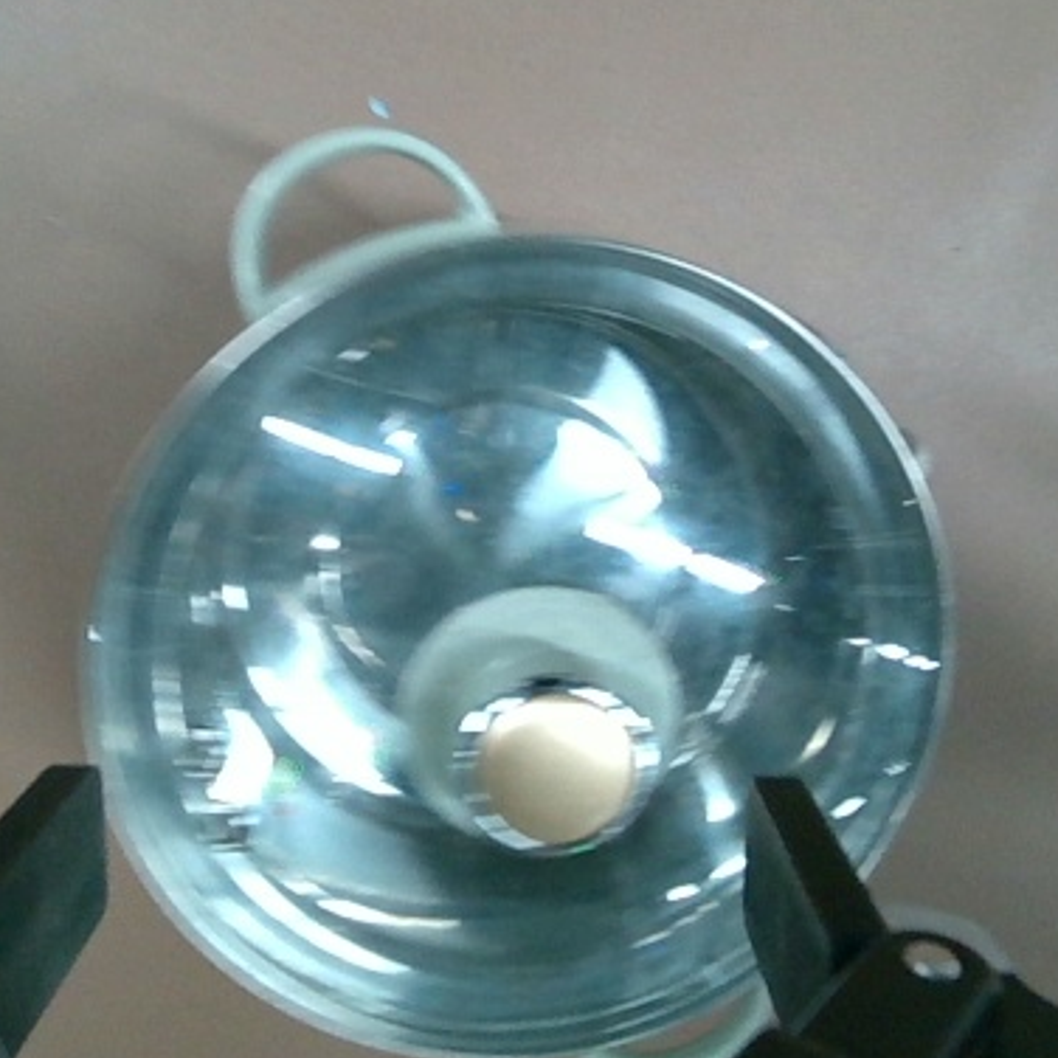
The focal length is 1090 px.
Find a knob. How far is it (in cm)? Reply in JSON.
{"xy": [558, 766], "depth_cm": 23.6}
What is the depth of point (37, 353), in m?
0.41
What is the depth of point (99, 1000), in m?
0.45
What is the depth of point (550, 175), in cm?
41.3
